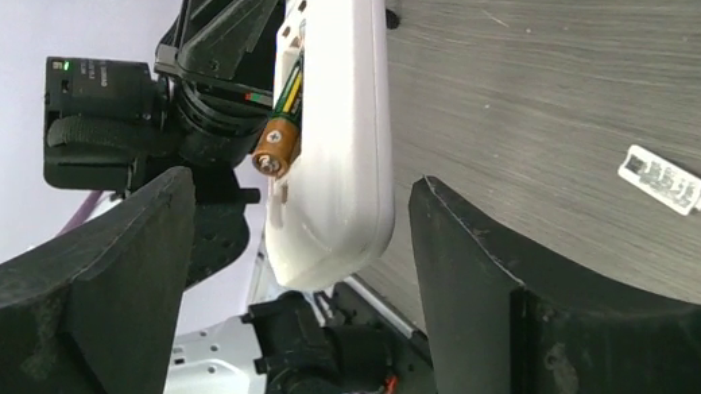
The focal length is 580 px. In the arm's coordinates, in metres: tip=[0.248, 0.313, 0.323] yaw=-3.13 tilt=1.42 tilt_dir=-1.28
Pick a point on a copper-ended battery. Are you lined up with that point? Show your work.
Copper-ended battery: pixel (274, 147)
Spot straight below the gripper: (301, 185)
Offset right in the image ≈ -0.008 m
Offset up in the image ≈ 0.012 m
Image right, in the arm's axes = (cos(yaw), sin(yaw)) = (cos(-3.13), sin(-3.13)) = (-1.000, -0.012)
Image up, in the arm's axes = (-sin(yaw), cos(yaw)) = (0.012, -1.000)
Move = offset right × image right + offset up × image up = -0.008 × (-1.000, -0.012) + 0.012 × (0.012, -1.000) = (0.008, -0.012) m
Goal = tip + move = (0.248, 0.313) + (0.008, -0.012) = (0.256, 0.301) m
Length of the move = √(0.008² + (-0.012)²) = 0.014 m
Lined up (within 0.02 m)? 0.014 < 0.02, so yes
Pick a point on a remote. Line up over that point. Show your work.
Remote: pixel (339, 64)
Spot straight below the gripper: (301, 185)
Offset right in the image ≈ 0.013 m
Offset up in the image ≈ 0.030 m
Image right, in the arm's axes = (cos(yaw), sin(yaw)) = (cos(-3.13), sin(-3.13)) = (-1.000, -0.012)
Image up, in the arm's axes = (-sin(yaw), cos(yaw)) = (0.012, -1.000)
Move = offset right × image right + offset up × image up = 0.013 × (-1.000, -0.012) + 0.030 × (0.012, -1.000) = (-0.013, -0.030) m
Goal = tip + move = (0.248, 0.313) + (-0.013, -0.030) = (0.235, 0.283) m
Length of the move = √((-0.013)² + (-0.030)²) = 0.033 m
Lined up already (within 0.02 m)? 0.033 ≥ 0.02, so no
